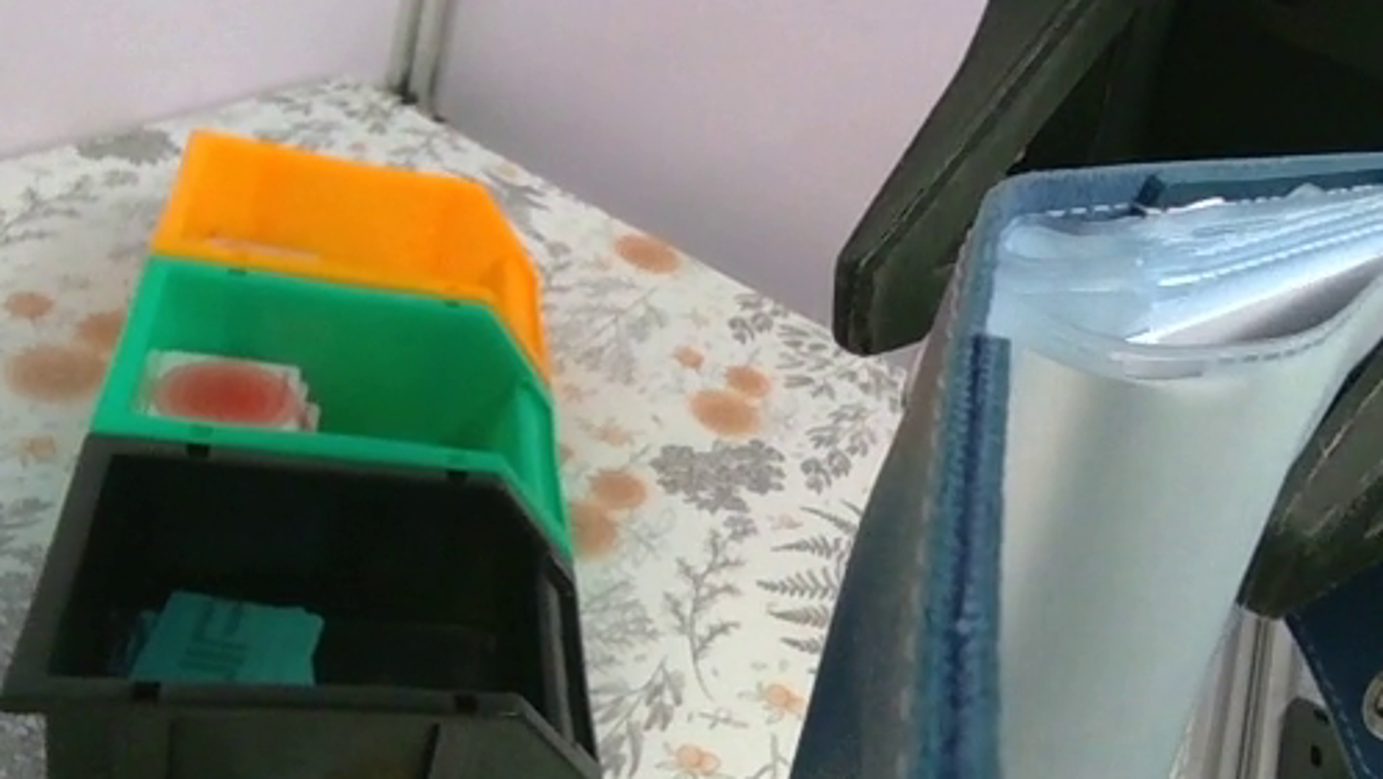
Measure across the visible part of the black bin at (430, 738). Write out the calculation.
Physical size: about 18.6 cm
Edges: (14, 648), (576, 637)
Size in pixels = sqrt((576 - 14)^2 + (648 - 637)^2) = 562 px
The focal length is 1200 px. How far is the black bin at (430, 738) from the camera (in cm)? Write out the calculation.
Distance = focal length * physical size / size in pixels = 1200 * 18.6 / 562 = 39.7 cm
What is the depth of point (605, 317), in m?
0.734
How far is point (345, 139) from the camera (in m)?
0.789
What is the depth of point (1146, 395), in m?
0.099
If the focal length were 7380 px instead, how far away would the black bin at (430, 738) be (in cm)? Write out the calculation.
Distance = focal length * physical size / size in pixels = 7380 * 18.6 / 562 = 244.2 cm
